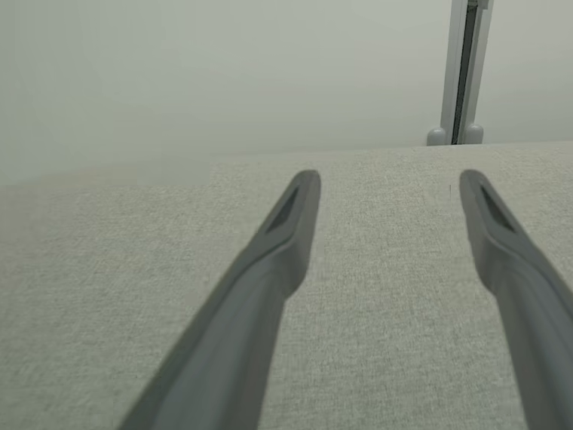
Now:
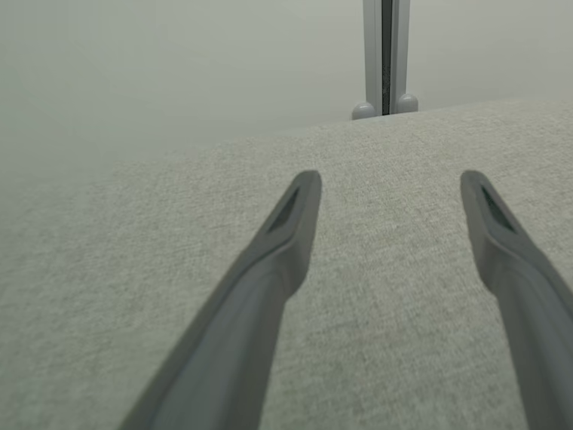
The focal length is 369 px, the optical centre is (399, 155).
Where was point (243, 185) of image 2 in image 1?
[372, 182]
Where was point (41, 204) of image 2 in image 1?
[260, 178]
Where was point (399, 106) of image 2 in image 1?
[466, 133]
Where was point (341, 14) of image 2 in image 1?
[429, 57]
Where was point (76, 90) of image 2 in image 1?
[234, 99]
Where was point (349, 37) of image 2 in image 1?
[433, 75]
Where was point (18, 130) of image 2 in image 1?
[190, 123]
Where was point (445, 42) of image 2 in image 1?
[512, 83]
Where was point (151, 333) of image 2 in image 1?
[341, 245]
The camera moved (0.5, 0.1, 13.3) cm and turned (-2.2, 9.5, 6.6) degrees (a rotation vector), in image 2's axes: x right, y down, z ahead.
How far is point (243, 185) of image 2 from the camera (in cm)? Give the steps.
Match in image 1: (372, 182)
Lens distortion: small
With the camera's turn undone = (372, 182) rotated by (2.2, -9.5, -6.6) degrees = (312, 175)
Parallax in x = 312 - 243 = 69 px
Pixels from centre = 312 - 399 = -87 px
Depth = (focal length * move right - pixels from centre * move ahead) / parallax = (369 * 0.5 - (-87) * 13.3) / 69 = (184.5 - (-1157.1)) / 69 = 1341.6 / 69 = 19.4 cm
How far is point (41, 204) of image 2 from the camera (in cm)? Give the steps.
Match in image 1: (260, 178)
Lens distortion: too large to triangulate
Depth by eye ~ 18.6 cm
